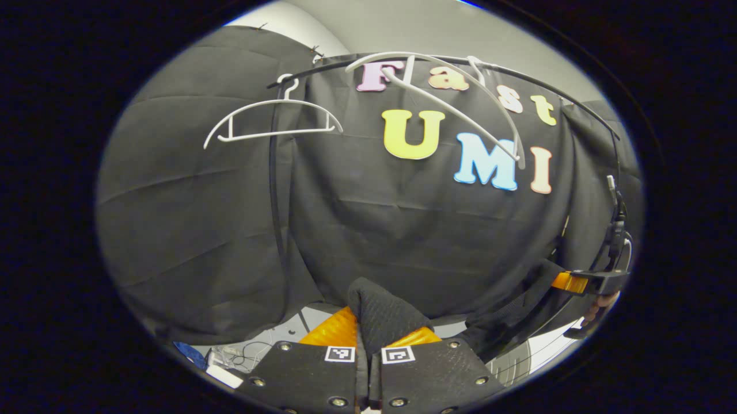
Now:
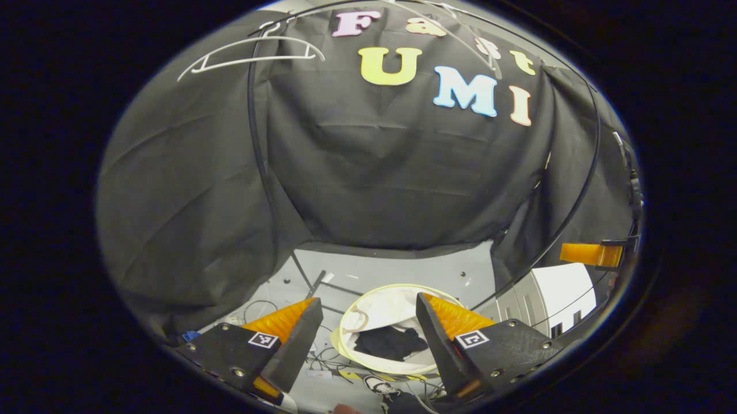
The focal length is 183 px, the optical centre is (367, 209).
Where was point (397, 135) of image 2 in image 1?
[415, 215]
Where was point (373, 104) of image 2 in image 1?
[394, 180]
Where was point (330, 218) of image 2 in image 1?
[342, 288]
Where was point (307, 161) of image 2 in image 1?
[326, 232]
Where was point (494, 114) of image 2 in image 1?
[514, 187]
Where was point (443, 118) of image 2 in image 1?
[463, 197]
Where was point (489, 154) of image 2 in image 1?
[505, 230]
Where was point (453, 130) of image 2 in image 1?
[472, 209]
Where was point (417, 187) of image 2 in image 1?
[432, 266]
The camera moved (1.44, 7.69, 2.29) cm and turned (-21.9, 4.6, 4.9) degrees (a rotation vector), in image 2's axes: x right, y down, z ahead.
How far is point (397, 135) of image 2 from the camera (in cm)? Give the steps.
Same point in image 1: (415, 215)
Lens distortion: too large to triangulate
Depth ~ 70.7 cm
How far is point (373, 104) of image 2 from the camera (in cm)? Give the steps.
Same point in image 1: (394, 180)
Lens distortion: too large to triangulate
Depth ~ 63.3 cm
